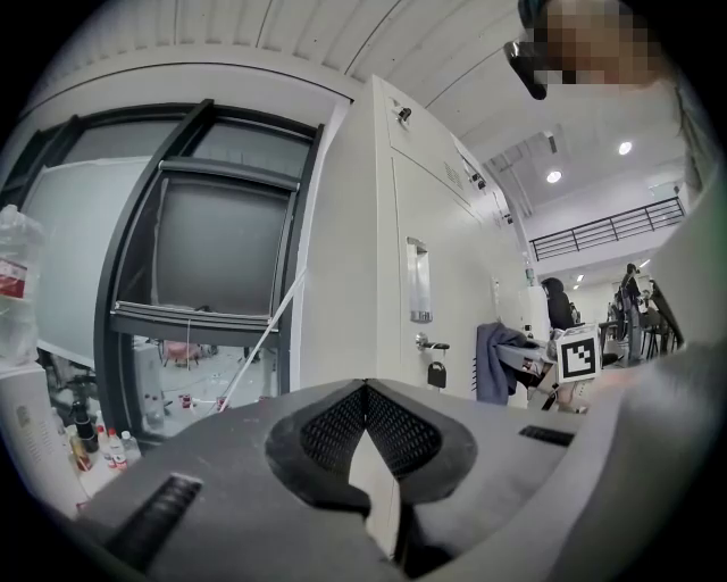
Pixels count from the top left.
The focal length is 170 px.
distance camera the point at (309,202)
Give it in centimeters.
77.2
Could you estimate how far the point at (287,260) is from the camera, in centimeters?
80.6
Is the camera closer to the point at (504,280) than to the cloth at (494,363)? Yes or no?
No.
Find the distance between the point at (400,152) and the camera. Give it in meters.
0.253
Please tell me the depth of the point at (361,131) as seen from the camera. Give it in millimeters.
288
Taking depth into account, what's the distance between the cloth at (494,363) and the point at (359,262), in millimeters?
291
